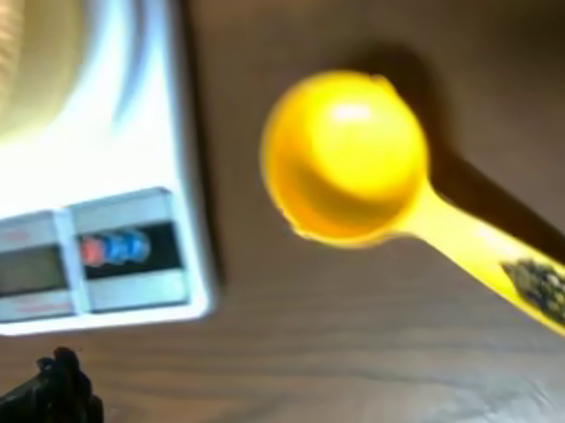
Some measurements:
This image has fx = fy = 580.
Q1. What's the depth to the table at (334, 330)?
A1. 259 millimeters.

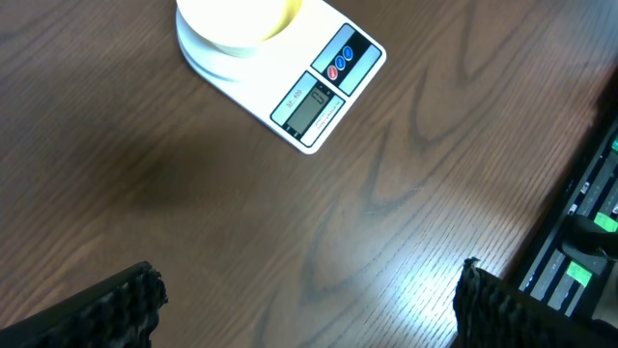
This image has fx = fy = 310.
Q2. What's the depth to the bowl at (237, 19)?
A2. 316 millimeters.

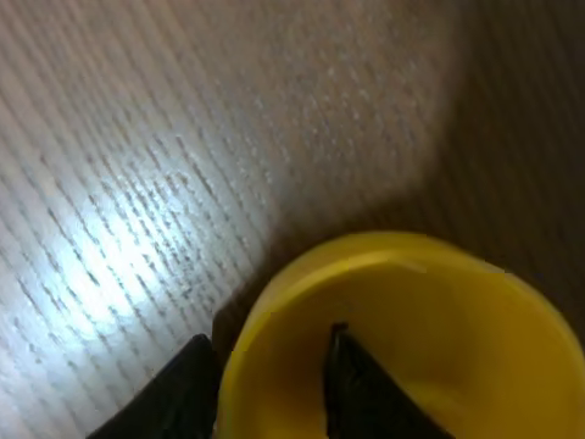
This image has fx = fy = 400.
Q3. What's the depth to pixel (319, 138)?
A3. 91 millimeters.

